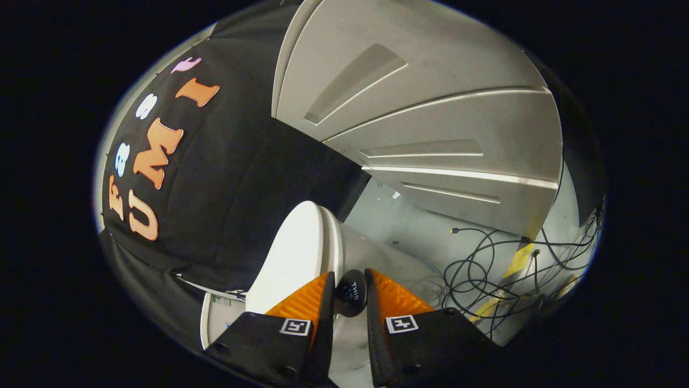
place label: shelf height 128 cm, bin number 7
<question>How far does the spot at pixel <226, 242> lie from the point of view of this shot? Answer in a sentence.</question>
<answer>I'd say 82.6 cm.</answer>
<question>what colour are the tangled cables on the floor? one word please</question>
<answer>black</answer>
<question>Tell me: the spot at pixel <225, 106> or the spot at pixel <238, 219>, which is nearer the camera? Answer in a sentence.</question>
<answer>The spot at pixel <225, 106> is closest.</answer>
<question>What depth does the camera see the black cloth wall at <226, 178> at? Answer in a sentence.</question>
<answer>It's roughly 73.1 cm from the lens.</answer>
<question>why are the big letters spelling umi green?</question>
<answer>they're not green, they're orange</answer>
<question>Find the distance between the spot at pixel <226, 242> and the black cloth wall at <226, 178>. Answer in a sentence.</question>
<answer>It comes to 45.9 cm.</answer>
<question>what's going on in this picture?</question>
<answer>a gripper with orange fingers holds a small round black object near a white rounded surface, with a grey drawer cabinet, tangled black cables and a black cloth with colourful letters around it.</answer>
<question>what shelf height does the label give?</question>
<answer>128 cm</answer>
